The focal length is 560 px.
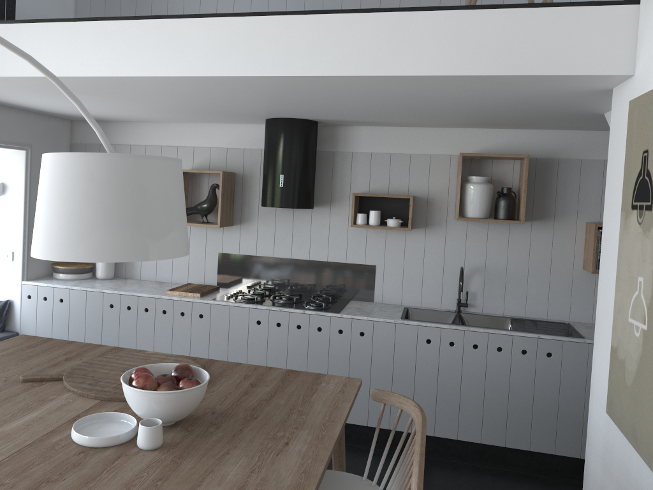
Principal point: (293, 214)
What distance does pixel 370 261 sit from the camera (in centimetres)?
450

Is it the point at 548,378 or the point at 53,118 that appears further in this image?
the point at 53,118

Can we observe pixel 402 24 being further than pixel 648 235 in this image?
Yes

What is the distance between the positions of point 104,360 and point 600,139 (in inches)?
143

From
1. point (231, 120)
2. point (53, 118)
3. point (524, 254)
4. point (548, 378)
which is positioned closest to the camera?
point (548, 378)

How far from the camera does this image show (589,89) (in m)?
2.65

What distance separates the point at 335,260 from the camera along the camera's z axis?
4.57 metres

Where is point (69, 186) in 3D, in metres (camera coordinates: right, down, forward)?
(-0.60, -0.07, 1.49)

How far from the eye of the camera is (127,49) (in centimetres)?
288

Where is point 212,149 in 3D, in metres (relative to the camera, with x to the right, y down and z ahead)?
(-0.70, -0.56, 4.82)

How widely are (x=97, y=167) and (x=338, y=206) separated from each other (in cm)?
319

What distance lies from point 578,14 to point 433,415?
2678 mm

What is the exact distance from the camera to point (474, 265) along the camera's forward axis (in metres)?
4.31

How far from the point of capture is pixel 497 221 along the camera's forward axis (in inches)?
157

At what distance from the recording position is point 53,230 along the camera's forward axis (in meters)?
1.50

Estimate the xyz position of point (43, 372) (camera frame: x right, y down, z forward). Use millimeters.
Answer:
(-1105, 699, 2492)

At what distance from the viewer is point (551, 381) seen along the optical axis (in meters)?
3.66

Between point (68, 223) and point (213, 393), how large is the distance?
115 centimetres

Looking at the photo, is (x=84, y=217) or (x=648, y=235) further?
(x=648, y=235)

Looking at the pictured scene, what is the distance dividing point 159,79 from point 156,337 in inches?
87.5

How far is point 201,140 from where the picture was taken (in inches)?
191

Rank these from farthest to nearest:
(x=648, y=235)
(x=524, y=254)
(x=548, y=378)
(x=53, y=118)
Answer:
(x=53, y=118), (x=524, y=254), (x=548, y=378), (x=648, y=235)

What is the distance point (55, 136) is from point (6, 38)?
198 cm
